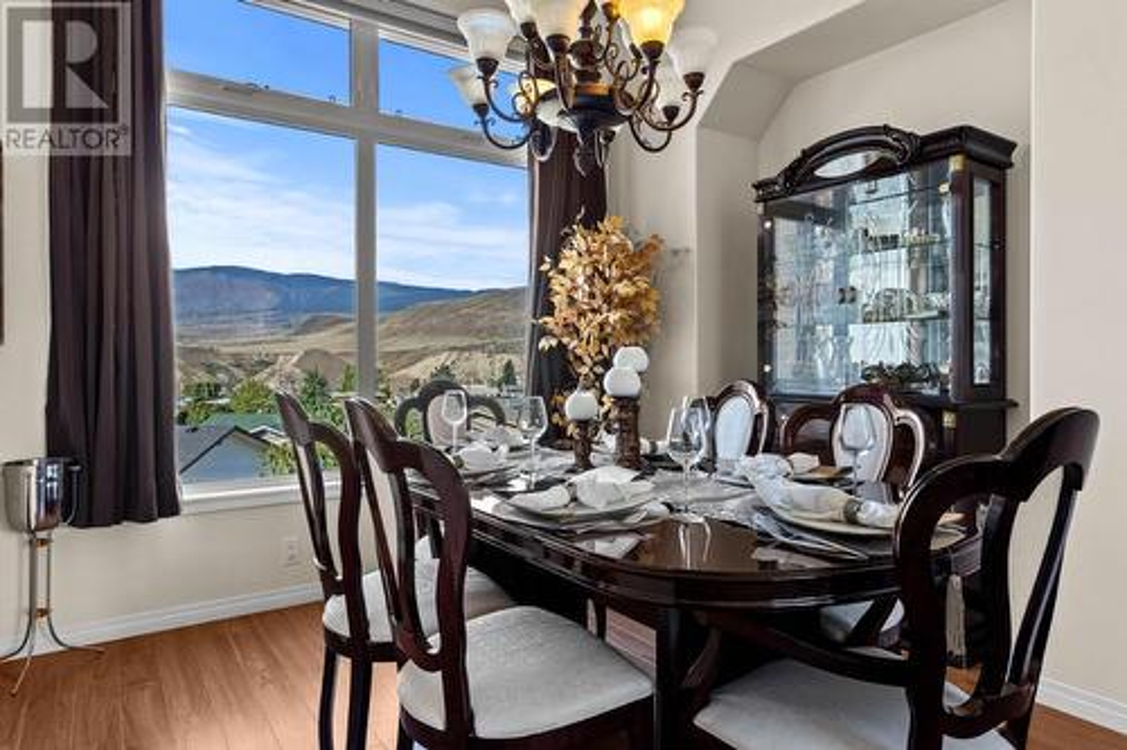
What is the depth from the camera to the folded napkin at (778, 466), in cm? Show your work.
Opposite edges: (737, 465), (820, 464)
Real size across the line of sight ≈ 23.6 cm
Size in pixels = √((820 − 737)² + (465 − 464)²) = 83 px
Focal length ≈ 700 px
Distance from the camera = focal length × real size / size in pixels = 700 × 23.6 / 83 = 199.0 cm
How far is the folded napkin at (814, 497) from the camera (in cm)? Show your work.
Opposite edges: (752, 485), (898, 515)
Real size across the line of sight ≈ 31.1 cm
Size in pixels = √((898 − 752)² + (515 − 485)²) = 149 px
Distance from the camera = focal length × real size / size in pixels = 700 × 31.1 / 149 = 146.1 cm
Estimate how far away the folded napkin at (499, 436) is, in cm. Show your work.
Opposite edges: (473, 432), (523, 437)
Real size across the line of sight ≈ 17.0 cm
Size in pixels = √((523 − 473)² + (437 − 432)²) = 50 px
Distance from the camera = focal length × real size / size in pixels = 700 × 17.0 / 50 = 238.0 cm
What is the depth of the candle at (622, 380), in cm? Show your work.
Opposite edges: (603, 382), (642, 382)
Real size across the line of sight ≈ 11.5 cm
Size in pixels = 642 − 603 = 39 px
Distance from the camera = focal length × real size / size in pixels = 700 × 11.5 / 39 = 206.4 cm
